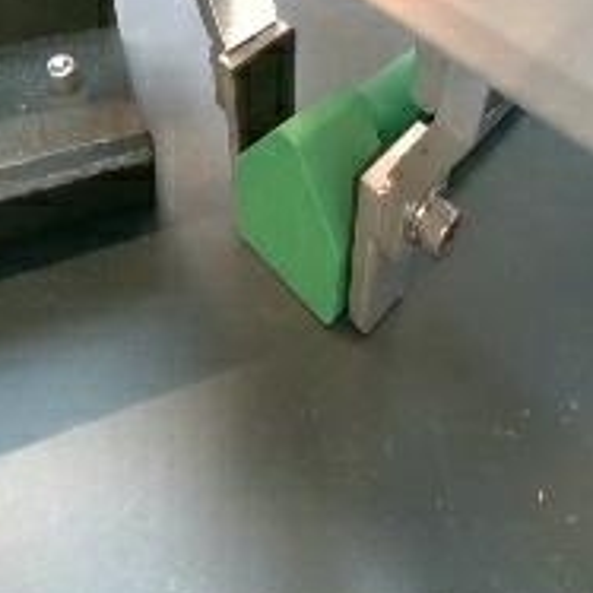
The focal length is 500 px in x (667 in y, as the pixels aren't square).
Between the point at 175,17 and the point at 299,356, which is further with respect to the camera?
the point at 175,17

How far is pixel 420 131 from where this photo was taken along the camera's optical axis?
0.12 meters

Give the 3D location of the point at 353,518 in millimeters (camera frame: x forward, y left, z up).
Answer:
(113, -13, -39)

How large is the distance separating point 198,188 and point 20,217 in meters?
0.05

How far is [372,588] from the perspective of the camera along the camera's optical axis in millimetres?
106

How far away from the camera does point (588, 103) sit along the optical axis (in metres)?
0.06

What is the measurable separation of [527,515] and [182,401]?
0.09 metres

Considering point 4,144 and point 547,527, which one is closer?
point 547,527

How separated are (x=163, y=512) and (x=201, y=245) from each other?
6.3cm

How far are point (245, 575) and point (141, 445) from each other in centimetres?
3.6

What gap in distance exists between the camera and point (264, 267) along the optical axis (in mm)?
149

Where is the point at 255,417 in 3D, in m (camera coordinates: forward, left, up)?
(0.125, 0.011, -0.023)

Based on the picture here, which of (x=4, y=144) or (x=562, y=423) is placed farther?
(x=4, y=144)

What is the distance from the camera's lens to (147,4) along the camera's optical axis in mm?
219

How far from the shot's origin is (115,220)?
0.16 meters

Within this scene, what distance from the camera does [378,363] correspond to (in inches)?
5.29

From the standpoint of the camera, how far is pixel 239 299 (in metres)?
0.14

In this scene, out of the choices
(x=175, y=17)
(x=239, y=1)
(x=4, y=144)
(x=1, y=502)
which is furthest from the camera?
(x=175, y=17)

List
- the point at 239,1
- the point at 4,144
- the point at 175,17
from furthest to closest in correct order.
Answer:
the point at 175,17, the point at 4,144, the point at 239,1

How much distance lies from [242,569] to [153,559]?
2.0 centimetres

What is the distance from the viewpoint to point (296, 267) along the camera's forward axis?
0.462ft

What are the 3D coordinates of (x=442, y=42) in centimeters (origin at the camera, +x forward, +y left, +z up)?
(7.6, -2.2, 2.9)

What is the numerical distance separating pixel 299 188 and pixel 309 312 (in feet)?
0.09
